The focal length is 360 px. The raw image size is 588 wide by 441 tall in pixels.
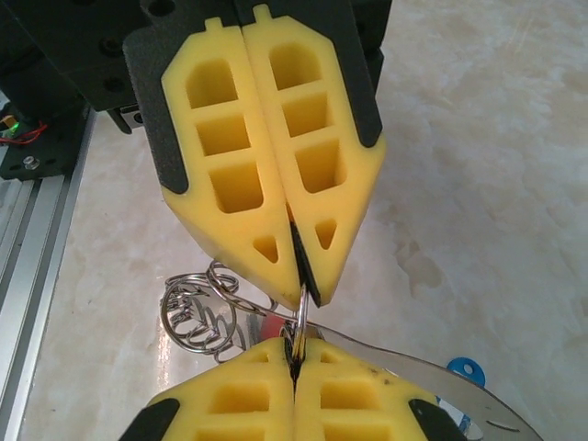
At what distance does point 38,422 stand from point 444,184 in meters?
0.338

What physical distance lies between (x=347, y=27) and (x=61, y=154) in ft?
1.181

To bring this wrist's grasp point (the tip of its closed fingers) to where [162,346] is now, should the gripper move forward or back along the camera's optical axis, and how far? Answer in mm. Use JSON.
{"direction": "forward", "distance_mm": 154}

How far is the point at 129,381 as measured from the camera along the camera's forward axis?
0.775ft

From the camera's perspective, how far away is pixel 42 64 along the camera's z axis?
341 mm

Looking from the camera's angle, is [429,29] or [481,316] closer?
[481,316]

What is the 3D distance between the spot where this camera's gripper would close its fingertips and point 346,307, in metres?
0.164

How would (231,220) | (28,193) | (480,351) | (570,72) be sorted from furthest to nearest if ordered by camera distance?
(570,72) → (28,193) → (480,351) → (231,220)

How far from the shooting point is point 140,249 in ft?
0.961

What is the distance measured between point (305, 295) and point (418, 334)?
0.185 m

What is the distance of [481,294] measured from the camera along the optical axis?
248mm

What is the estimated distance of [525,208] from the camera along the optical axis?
283 mm

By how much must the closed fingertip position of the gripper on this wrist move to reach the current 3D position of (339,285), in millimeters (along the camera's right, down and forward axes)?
(32, 9, 168)

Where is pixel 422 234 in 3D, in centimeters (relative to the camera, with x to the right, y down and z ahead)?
(9.9, 0.8, 27.8)

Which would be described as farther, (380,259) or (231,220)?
(380,259)

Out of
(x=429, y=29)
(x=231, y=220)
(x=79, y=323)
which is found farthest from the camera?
(x=429, y=29)

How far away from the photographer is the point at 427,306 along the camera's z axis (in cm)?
24.7

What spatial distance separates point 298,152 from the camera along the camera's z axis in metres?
0.081

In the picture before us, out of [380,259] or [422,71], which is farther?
[422,71]

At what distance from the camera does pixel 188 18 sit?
83 mm

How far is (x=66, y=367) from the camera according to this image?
245 millimetres

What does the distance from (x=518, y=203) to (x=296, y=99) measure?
0.893 ft

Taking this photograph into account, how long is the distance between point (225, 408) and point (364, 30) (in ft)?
0.393

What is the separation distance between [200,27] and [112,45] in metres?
0.033

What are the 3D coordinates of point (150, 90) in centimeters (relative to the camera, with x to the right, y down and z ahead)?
(-3.2, -3.0, 8.0)

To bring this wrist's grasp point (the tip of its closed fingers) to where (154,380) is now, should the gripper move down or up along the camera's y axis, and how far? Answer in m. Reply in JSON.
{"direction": "down", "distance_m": 0.067}

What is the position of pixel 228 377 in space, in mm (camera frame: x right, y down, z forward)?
(-13, 30, 72)
